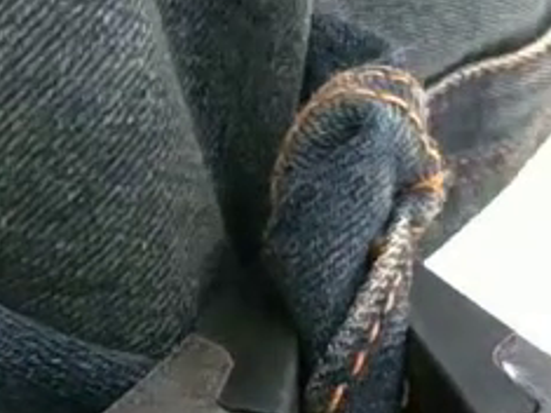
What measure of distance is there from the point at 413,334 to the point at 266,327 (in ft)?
0.048

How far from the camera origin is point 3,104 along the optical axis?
0.090 metres

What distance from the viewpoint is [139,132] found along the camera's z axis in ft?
0.324

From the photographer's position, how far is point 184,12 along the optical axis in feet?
0.373

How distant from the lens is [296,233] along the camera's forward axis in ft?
0.296

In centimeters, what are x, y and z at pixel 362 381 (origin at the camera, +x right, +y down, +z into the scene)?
(0.9, 1.7, 7.8)

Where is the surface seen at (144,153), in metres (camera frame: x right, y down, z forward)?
(-0.017, -0.007, 0.100)

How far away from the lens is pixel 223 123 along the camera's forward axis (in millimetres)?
114

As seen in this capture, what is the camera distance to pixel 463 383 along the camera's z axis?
0.066 metres

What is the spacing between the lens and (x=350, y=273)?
89mm

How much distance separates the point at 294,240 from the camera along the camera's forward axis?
0.297 feet

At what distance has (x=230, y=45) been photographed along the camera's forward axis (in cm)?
11.4

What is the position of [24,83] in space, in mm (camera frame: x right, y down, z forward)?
(-30, -15, 91)
